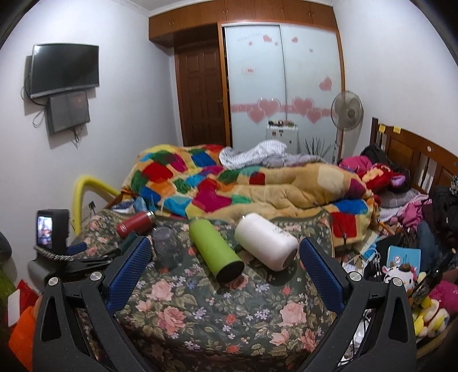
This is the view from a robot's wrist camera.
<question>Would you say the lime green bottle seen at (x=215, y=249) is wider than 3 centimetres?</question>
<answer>Yes</answer>
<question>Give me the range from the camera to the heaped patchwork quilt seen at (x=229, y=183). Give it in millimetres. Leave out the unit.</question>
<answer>906</answer>
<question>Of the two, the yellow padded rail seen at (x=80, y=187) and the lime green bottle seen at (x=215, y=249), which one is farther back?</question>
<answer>yellow padded rail</answer>
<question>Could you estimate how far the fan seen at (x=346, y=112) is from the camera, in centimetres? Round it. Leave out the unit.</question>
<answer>131</answer>
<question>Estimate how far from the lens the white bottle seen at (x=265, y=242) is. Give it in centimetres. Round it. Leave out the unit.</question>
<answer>34</answer>
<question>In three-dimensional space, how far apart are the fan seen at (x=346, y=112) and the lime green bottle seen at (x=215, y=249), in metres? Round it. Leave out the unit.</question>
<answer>1.79</answer>
